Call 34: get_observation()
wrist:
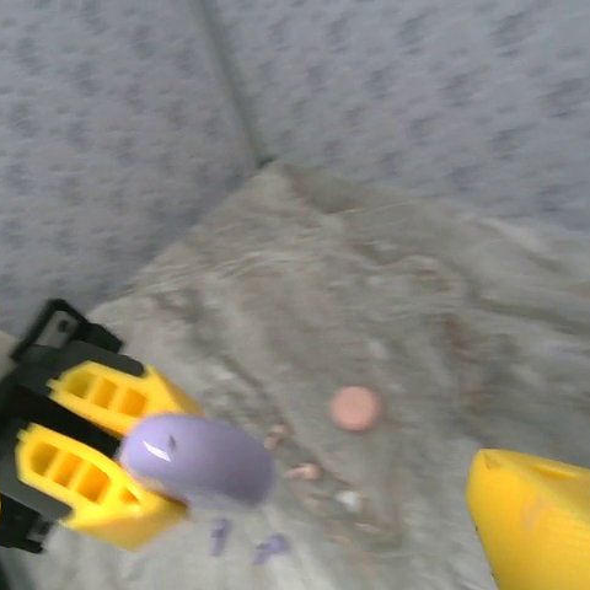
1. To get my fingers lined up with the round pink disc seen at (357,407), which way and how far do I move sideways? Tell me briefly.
Maybe 13.8 centimetres to the right.
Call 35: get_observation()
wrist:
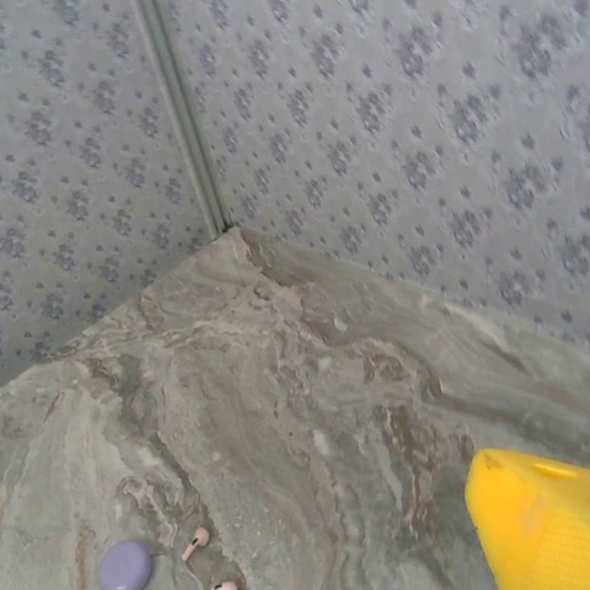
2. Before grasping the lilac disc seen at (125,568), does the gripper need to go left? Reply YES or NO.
YES.
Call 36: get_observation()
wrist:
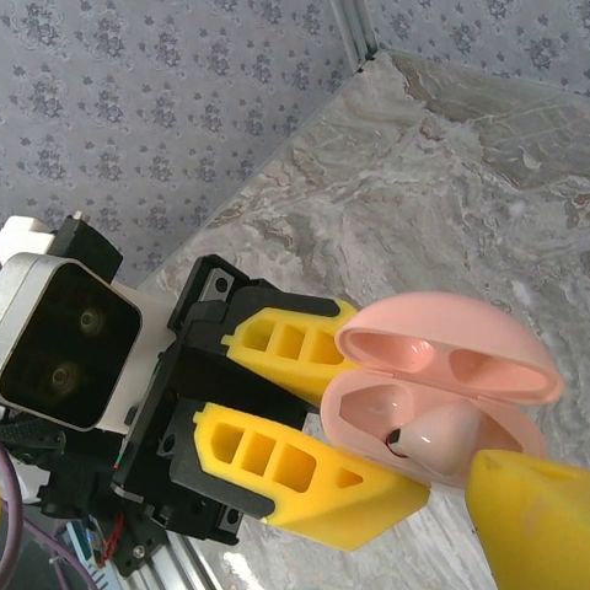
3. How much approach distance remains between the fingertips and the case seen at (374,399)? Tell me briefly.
About 2.4 centimetres along the axis.
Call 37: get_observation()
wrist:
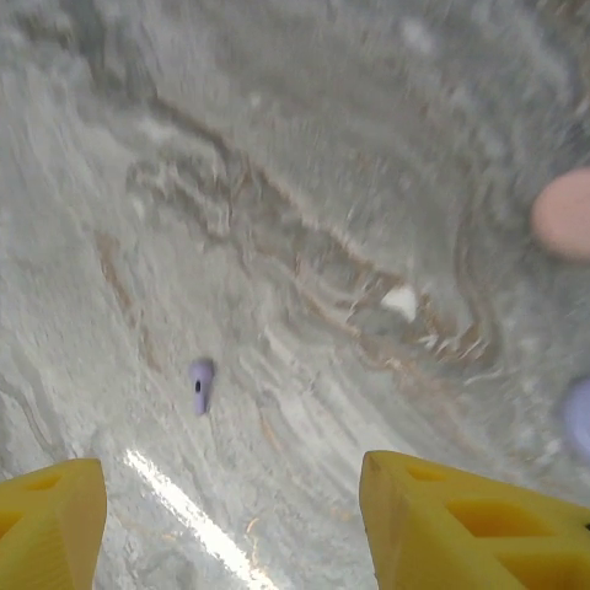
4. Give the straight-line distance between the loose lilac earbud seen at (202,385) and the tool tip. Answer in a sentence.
The fingertips are 21.5 centimetres from the loose lilac earbud seen at (202,385).
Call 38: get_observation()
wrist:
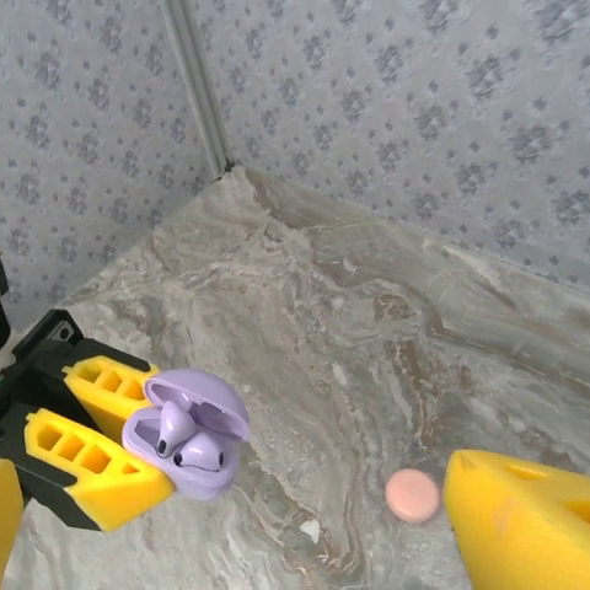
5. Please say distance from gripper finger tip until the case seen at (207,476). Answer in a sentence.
I estimate 9.6 centimetres.
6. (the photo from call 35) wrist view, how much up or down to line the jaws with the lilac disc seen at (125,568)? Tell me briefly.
33.8 centimetres down in the tool frame.
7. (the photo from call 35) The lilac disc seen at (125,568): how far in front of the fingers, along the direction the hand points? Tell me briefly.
21.8 centimetres forward.
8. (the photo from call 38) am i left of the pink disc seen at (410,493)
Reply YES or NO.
YES.
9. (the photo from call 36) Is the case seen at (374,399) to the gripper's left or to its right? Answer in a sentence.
Pretty sure it's right.
